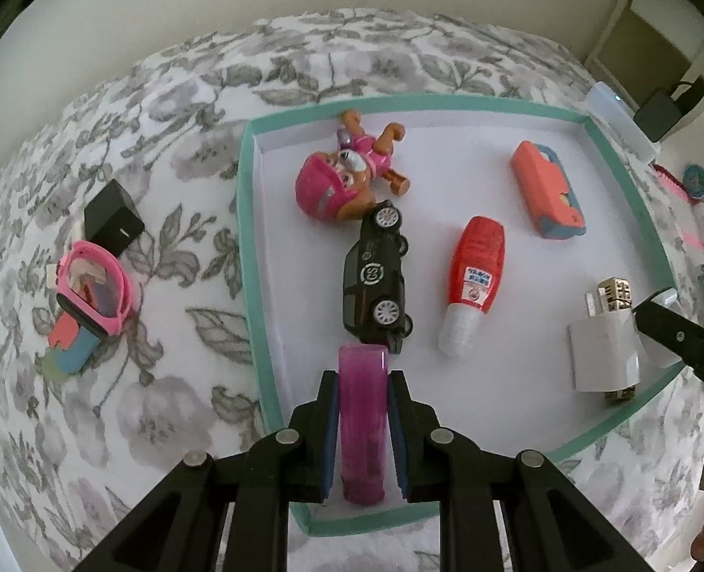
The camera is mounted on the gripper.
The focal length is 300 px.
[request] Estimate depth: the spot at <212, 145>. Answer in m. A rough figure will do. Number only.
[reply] 0.20
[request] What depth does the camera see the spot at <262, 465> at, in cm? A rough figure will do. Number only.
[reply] 6
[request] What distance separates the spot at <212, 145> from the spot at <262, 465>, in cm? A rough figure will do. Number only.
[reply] 22
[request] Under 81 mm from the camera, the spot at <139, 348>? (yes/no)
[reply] no
